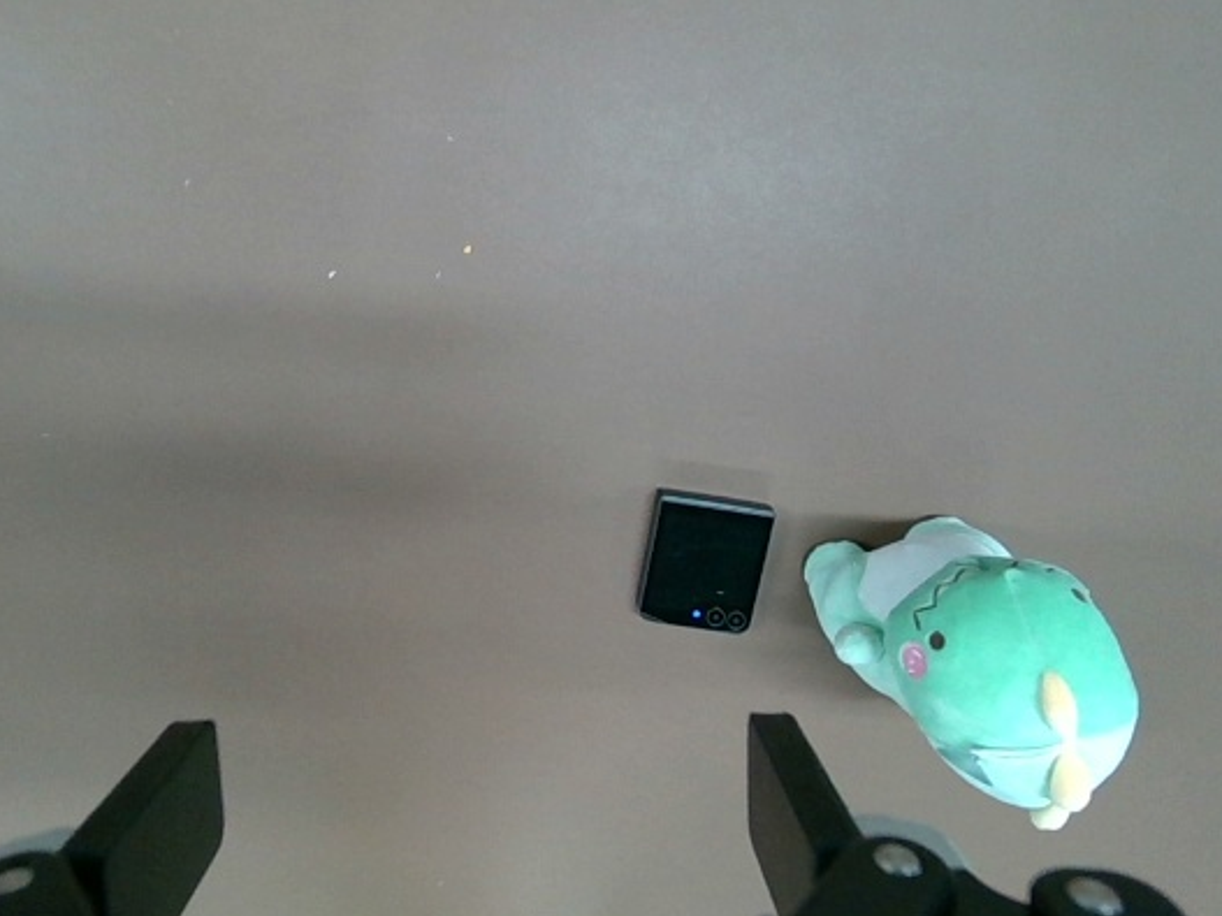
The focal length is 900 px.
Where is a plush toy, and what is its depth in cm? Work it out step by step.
Pixel: (993, 648)
Edge pixels: (884, 548), (1113, 768)
Size in the image = √((1113 - 884)² + (768 - 548)²) = 318 px
Actual size ≈ 15.2 cm
Distance from the camera = focal length × actual size / size in the image = 900 × 15.2 / 318 = 43.0 cm
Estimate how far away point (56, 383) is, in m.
0.541
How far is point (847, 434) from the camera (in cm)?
54.6
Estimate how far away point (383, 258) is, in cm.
52.6
